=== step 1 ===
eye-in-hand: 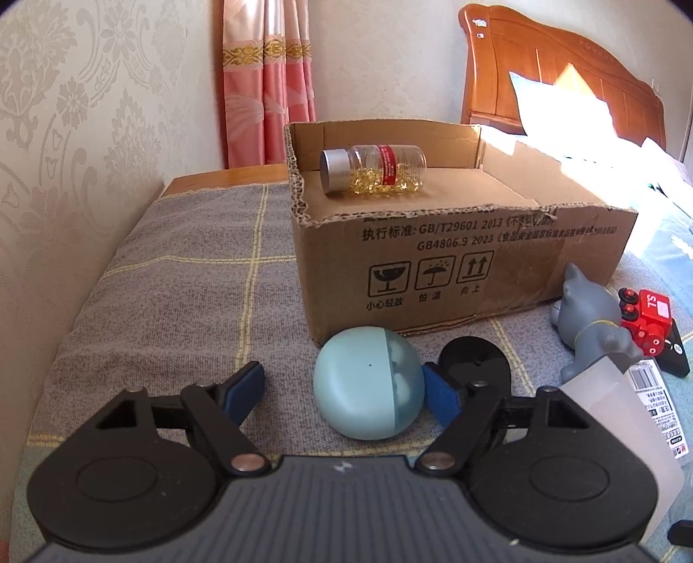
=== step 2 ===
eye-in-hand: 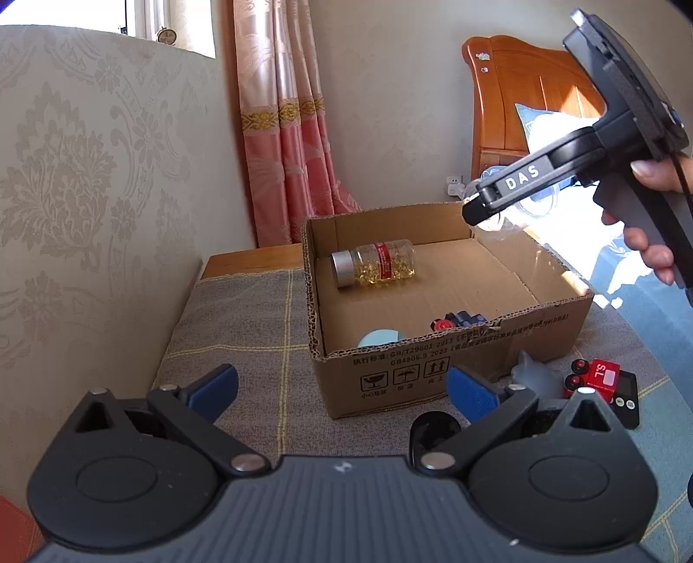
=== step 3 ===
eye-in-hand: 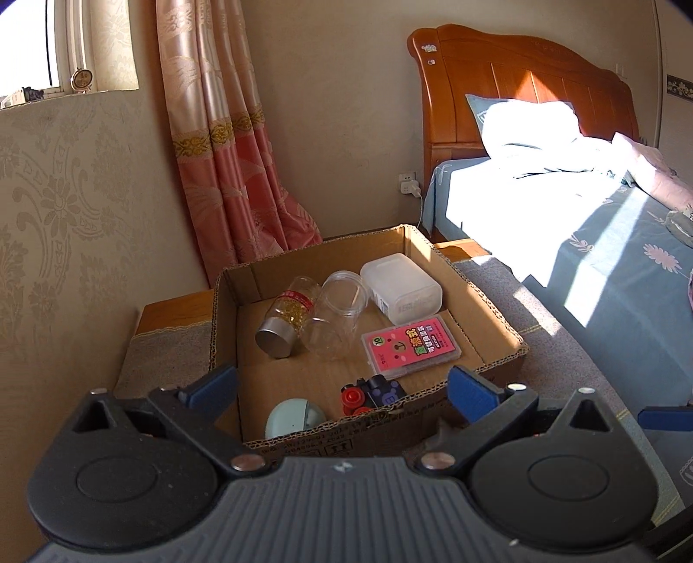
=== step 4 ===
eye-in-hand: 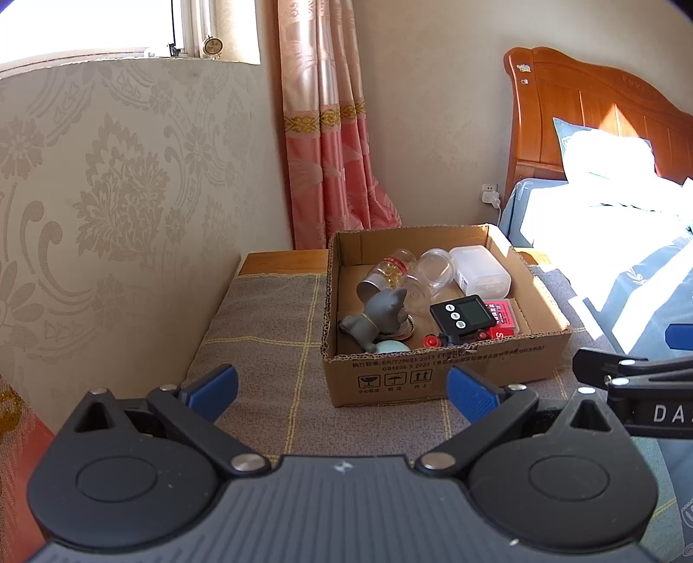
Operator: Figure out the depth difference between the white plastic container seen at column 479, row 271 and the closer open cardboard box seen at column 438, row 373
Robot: 107 mm behind.
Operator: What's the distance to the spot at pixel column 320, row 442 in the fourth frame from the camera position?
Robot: Looks like 289 mm.
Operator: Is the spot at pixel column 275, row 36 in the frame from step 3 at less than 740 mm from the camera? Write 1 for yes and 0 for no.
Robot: 0
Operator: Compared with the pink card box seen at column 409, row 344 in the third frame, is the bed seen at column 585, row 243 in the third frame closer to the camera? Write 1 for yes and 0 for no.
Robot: 0
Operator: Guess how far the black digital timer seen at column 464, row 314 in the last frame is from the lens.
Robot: 358 mm.
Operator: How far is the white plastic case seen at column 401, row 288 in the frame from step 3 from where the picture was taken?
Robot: About 341 mm.
